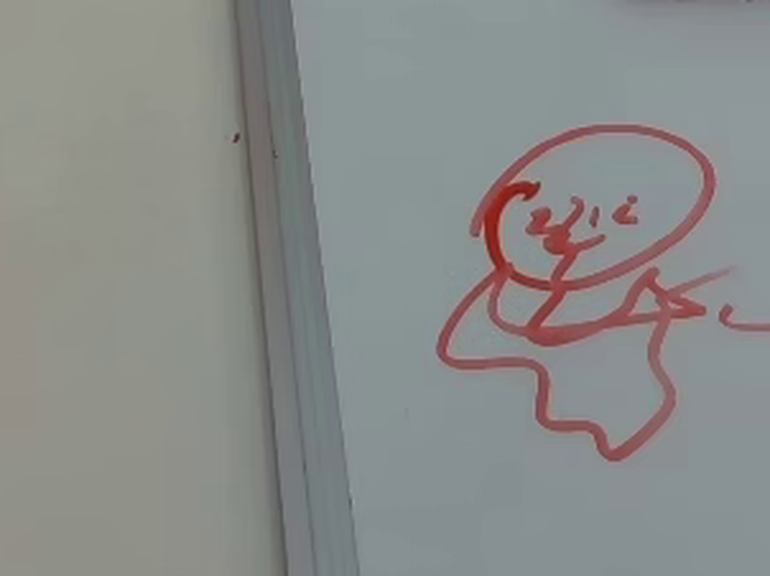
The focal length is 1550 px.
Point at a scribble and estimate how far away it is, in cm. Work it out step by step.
Pixel: (562, 261)
Edges: (471, 228), (700, 320)
Apparent span = sqrt((700 - 471)**2 + (320 - 228)**2) = 247 px
True span ~ 6.6 cm
Distance = focal length * true span / apparent span = 1550 * 6.6 / 247 = 41.4 cm
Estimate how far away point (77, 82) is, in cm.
45.3
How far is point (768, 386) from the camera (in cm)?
40.0
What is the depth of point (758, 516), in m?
0.376
